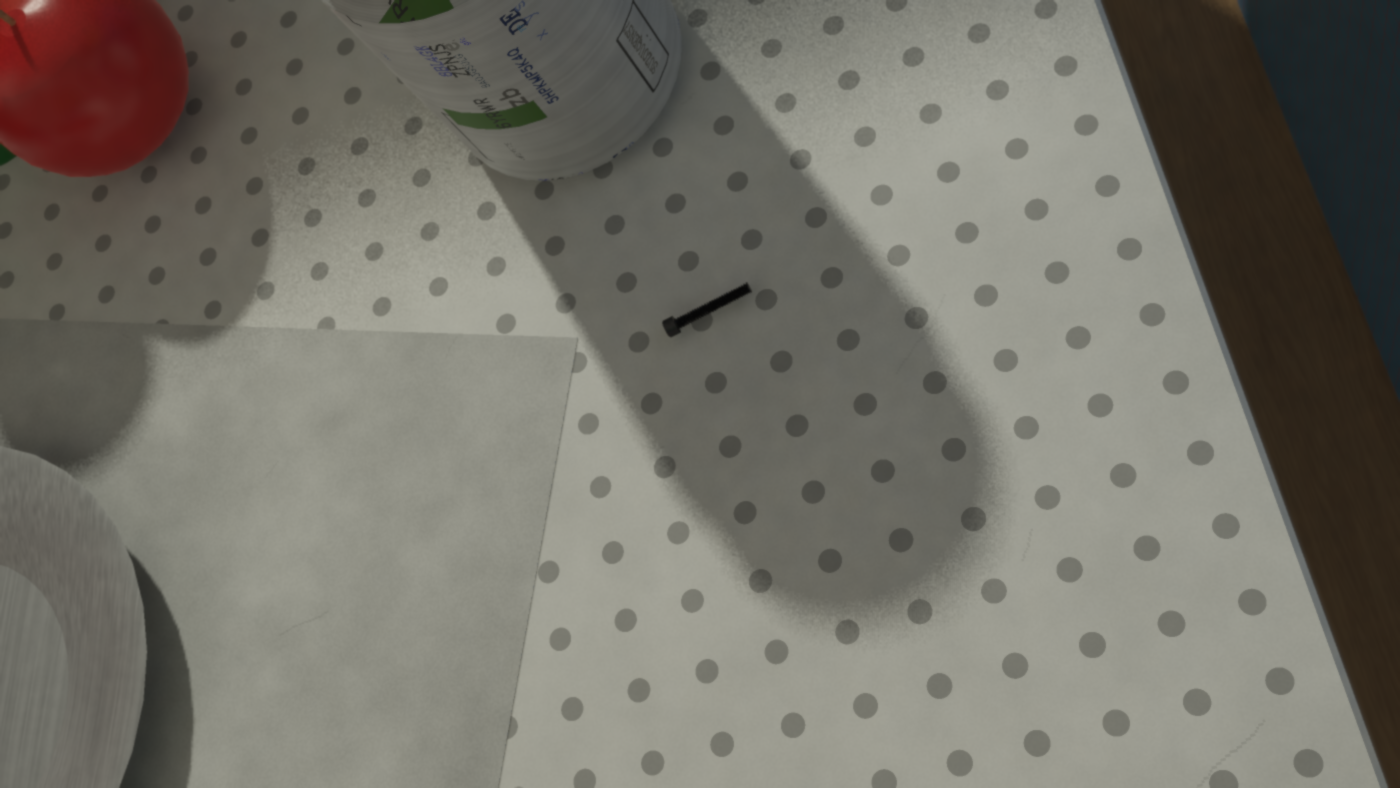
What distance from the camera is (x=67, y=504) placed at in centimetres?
55.4

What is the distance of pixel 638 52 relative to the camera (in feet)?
1.68

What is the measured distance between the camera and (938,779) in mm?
446

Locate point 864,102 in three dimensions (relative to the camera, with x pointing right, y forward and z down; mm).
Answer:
(54, 521, -95)

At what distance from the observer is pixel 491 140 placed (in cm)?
51.9

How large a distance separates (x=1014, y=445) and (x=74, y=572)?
322 mm

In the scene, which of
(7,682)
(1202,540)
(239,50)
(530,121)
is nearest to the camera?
(1202,540)

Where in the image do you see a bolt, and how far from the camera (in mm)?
(704, 310), 511 mm

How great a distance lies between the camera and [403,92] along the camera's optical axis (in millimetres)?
583

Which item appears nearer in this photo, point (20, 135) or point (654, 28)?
point (654, 28)

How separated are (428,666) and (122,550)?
0.12 meters

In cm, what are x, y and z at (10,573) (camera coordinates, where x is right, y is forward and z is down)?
(-24.5, 56.6, 6.4)

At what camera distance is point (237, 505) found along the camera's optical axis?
0.55 meters

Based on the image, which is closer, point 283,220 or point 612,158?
point 612,158

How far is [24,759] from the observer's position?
1.770 feet

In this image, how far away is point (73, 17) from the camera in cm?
55.6

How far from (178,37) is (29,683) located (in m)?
0.24

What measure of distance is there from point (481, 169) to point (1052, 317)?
8.22 inches
